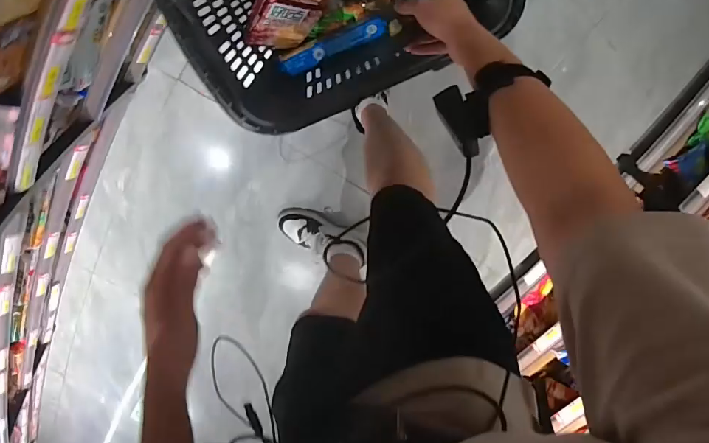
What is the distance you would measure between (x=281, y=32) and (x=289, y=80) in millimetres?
107

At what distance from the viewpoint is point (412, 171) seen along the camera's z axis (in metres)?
0.80

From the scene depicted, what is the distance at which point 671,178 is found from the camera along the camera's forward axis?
112.4 centimetres

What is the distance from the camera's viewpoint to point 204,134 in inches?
46.65

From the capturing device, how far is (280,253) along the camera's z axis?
136.6 cm

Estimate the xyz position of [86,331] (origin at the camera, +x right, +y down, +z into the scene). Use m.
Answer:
(-1.109, 0.438, 1.601)

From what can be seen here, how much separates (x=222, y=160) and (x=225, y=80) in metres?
0.57

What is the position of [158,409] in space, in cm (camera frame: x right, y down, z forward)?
(-18.3, 17.1, 36.5)

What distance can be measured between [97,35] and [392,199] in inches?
22.54

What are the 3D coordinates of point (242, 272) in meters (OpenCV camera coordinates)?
(-0.360, 0.161, 1.421)

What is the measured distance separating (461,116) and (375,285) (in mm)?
282

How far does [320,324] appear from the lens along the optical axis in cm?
74.8

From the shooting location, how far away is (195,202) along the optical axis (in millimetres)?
1297

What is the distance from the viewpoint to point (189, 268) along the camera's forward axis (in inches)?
15.02

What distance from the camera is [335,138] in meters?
1.19

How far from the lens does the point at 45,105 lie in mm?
493
